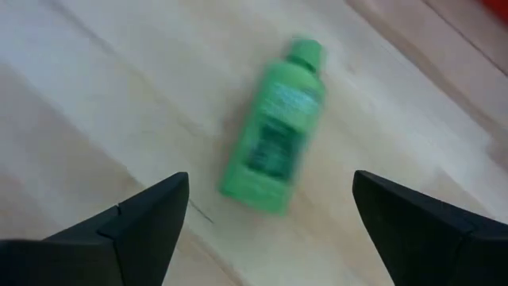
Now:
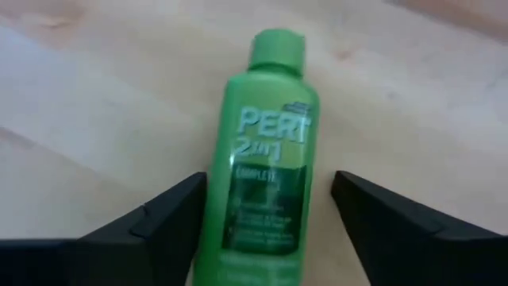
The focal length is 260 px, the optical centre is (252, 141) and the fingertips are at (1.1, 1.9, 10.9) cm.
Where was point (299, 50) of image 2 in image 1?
[318, 54]
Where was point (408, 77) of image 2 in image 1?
[387, 98]
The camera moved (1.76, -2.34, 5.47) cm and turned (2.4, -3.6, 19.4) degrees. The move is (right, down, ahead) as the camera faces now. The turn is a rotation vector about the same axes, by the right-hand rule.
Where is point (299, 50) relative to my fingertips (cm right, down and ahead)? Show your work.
Match in image 1: (318, 54)
Lens distortion: small, but the shift is too small to rely on once the turn is undone
Depth by eye: about 8.9 cm
Right of the camera = (x - centre x) * depth / focal length = (299 - 252) * 8.9 / 260 = 1.6 cm
Down from the camera = (y - centre y) * depth / focal length = (50 - 141) * 8.9 / 260 = -3.1 cm
Offset = (right, down, depth) - fingertips = (1.6, -3.1, 8.9) - (1.1, 1.9, 10.9) = (0.5, -5.0, -2.0) cm
Would the fingertips close on that exact spot? no
